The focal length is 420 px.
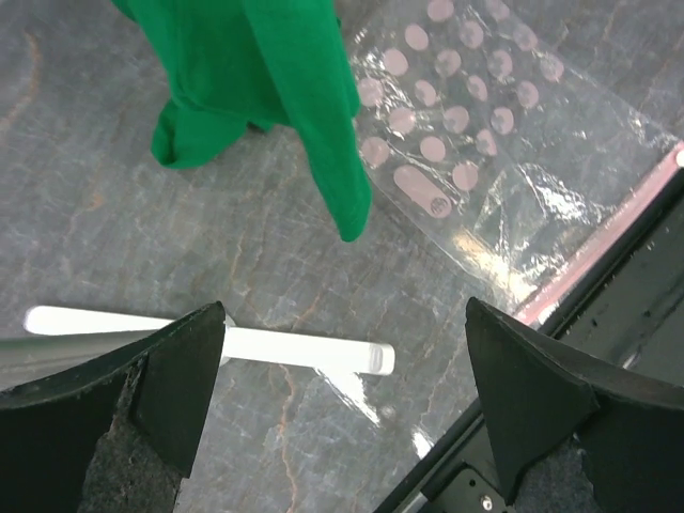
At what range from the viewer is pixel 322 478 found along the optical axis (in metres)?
0.410

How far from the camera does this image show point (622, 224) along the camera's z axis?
41.7cm

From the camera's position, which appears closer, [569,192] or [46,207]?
[569,192]

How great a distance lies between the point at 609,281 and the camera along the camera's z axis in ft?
1.354

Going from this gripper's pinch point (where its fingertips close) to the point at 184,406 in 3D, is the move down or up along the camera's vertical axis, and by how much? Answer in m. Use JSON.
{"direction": "down", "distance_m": 0.021}

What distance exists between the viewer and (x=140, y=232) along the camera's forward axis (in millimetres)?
450

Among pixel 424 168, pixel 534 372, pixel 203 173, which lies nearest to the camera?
pixel 534 372

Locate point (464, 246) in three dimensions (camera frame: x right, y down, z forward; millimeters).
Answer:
(117, -12, 423)

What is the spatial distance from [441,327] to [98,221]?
38.3 cm

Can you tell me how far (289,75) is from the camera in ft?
0.444

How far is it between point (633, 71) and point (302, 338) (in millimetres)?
439

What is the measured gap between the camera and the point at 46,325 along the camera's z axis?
43.0 centimetres

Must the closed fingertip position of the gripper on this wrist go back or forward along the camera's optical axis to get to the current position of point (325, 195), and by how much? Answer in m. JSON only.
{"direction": "forward", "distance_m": 0.042}

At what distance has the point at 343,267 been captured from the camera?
1.415ft

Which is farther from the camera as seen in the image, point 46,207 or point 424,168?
point 46,207

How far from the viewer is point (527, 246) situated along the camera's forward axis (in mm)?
421

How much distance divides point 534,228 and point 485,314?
328 millimetres

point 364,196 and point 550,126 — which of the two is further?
point 550,126

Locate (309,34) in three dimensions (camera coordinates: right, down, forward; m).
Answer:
(-0.012, -0.068, 0.126)

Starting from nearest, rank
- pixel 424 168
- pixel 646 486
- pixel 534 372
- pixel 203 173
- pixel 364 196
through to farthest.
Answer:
pixel 646 486
pixel 534 372
pixel 364 196
pixel 424 168
pixel 203 173

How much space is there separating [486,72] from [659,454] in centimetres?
43.8

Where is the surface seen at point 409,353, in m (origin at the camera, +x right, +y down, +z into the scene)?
(0.061, 0.094, 0.417)

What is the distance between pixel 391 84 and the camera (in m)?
0.404

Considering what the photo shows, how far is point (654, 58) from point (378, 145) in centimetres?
31.0

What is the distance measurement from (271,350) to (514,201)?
0.285 metres

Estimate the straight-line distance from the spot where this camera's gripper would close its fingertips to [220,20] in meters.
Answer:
0.148

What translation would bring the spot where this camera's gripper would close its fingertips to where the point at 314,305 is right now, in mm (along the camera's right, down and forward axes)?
(-33, 29, 280)
